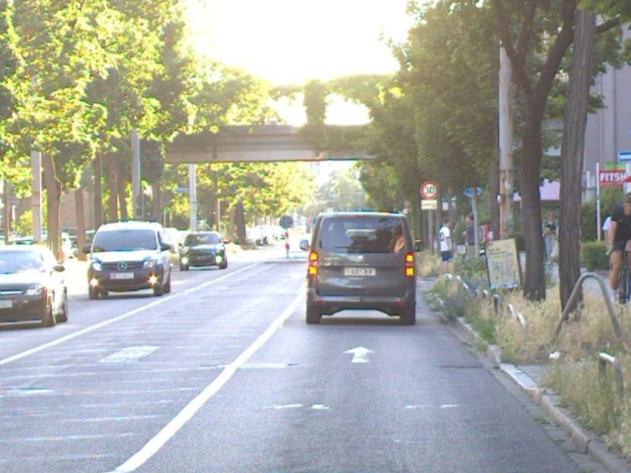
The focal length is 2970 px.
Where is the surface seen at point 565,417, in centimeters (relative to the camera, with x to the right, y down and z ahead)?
(200, 144, 2370)

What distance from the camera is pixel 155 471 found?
18.8 m

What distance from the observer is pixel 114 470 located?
18594 millimetres

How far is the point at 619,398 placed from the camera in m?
22.3

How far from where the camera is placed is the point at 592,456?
19.5 metres

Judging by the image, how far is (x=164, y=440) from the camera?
70.8ft

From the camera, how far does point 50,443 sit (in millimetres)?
21410

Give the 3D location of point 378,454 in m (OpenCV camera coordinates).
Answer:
(0.42, 1.46, 19.99)

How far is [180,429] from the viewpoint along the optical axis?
73.9 ft

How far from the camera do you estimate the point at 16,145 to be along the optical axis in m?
70.6

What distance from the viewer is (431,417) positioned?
23.7m
